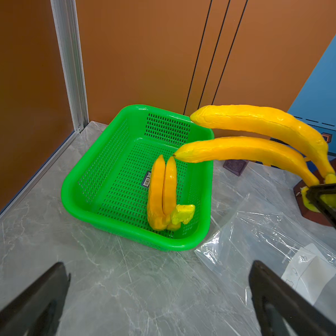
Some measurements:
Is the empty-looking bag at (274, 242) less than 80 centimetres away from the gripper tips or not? Yes
